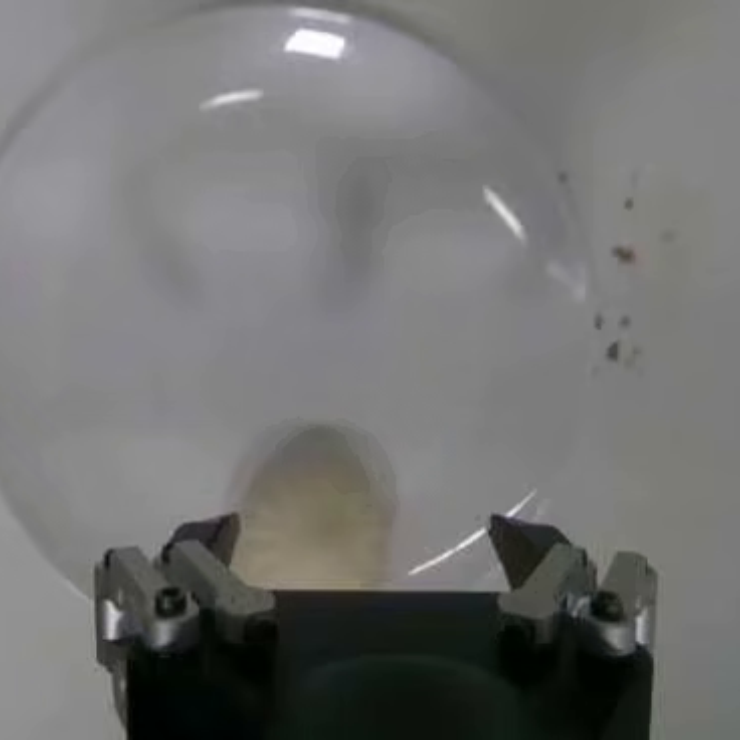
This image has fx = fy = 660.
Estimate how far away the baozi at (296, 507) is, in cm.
34.9
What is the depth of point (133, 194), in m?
0.318
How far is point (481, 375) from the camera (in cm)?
35.8
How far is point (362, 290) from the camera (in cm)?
34.7
